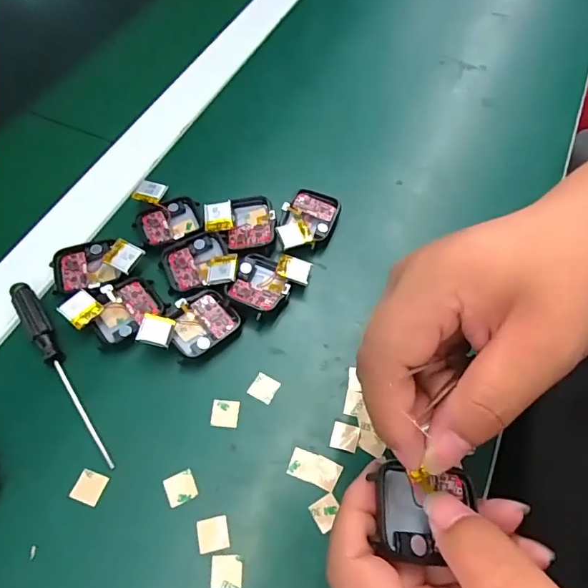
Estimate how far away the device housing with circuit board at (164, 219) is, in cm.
33.3
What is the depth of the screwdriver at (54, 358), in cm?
28.0
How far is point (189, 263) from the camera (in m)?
0.314
